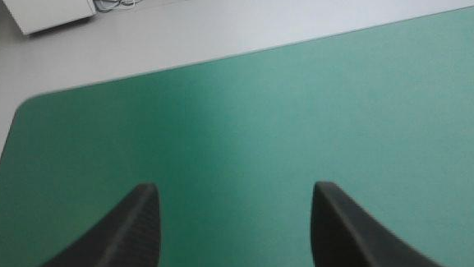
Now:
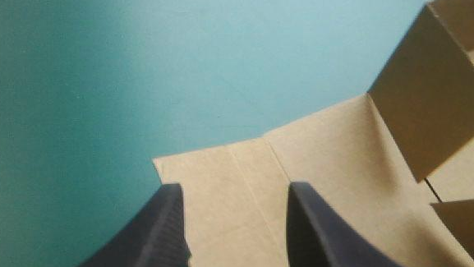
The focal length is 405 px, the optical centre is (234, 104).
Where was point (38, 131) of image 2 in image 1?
[200, 237]
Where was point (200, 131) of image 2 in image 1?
hidden
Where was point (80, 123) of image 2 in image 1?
[231, 228]
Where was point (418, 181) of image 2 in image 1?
out of view
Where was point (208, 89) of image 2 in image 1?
hidden
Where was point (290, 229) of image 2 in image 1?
on the gripper
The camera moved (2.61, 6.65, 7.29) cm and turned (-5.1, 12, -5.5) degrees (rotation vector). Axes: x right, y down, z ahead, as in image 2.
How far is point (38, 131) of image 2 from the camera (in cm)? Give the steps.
Same point in image 1: (200, 237)
Lens distortion: small
Without the rotation = (200, 237) rotated by (5.1, -12, 5.5) degrees = (102, 195)
Parallax in x = 102 - 38 = 64 px
Pixels from centre = 102 - 234 = -132 px
Depth = (focal length * move right - pixels from centre * move ahead) / parallax = (405 * 2.61 - (-132) * 7.29) / 64 = (1057.05 - (-962.28)) / 64 = 2019.33 / 64 = 31.6 cm
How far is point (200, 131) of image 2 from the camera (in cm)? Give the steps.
Same point in image 1: hidden, so can't triangulate
Estimated depth ~ 32.8 cm
